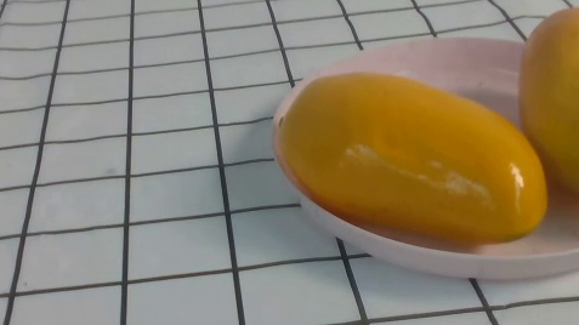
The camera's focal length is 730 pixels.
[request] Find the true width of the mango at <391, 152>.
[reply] It's about 6.3 cm across.
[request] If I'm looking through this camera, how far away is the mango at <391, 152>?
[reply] The camera is 29.1 cm from the mango at <391, 152>.
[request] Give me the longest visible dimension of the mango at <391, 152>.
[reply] I'd guess 11.4 cm.
